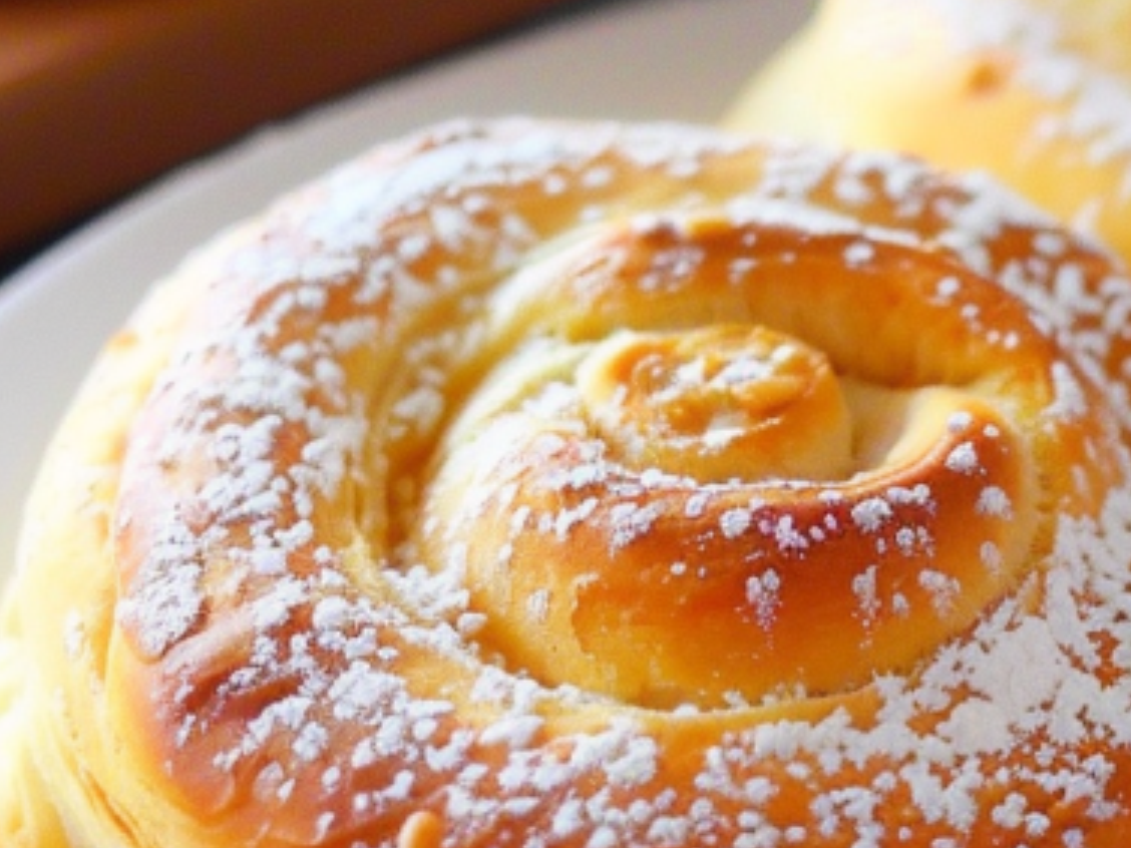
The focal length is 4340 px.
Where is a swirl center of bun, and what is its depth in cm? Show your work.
Location: (738, 464)
Edge pixels: (419, 518), (1045, 404)
Size in the image = sqrt((1045 - 419)**2 + (518 - 404)**2) = 636 px
Real size ~ 4.6 cm
Depth = focal length * real size / size in the image = 4340 * 4.6 / 636 = 31.4 cm
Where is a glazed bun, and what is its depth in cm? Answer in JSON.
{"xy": [762, 735], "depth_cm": 29.5}
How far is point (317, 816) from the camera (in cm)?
29.1
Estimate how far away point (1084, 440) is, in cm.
31.9
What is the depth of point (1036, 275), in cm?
33.6
